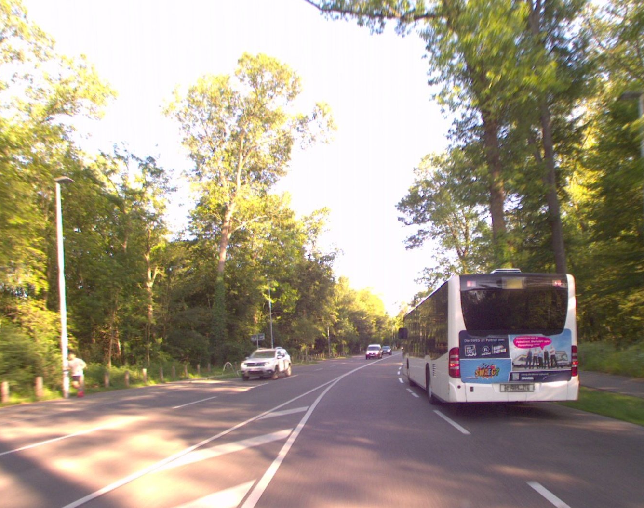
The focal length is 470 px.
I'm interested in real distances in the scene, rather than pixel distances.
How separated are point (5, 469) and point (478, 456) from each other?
21.4ft

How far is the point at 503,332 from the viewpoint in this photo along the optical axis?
7988 mm

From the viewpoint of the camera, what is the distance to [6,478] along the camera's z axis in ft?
19.3

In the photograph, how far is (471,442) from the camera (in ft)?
22.1

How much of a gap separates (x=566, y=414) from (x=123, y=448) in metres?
8.56

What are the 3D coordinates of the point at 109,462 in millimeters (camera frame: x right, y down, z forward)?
(-3040, 2940, 6547)

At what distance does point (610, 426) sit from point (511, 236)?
11.1 metres

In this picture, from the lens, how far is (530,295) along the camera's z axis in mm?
8113

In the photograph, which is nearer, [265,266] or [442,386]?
[442,386]

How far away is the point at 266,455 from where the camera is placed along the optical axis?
6444 millimetres

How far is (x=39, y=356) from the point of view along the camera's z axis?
2057 cm

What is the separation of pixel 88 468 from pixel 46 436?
3.70 m

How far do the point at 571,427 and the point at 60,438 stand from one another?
9.38 meters

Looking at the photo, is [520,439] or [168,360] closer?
[520,439]

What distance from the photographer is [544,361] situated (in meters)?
7.77

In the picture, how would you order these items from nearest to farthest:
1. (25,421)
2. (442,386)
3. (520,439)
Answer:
(520,439) < (442,386) < (25,421)

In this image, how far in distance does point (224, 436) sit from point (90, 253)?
103ft

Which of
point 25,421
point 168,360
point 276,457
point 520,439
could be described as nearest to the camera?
point 276,457

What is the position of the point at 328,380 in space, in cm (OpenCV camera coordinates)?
(32, 601, 2192)

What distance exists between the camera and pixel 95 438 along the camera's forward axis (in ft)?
28.7

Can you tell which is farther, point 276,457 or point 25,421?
point 25,421

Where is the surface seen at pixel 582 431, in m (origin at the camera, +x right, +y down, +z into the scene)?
(4.42, 2.93, 7.18)

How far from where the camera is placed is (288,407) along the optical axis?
39.4 ft
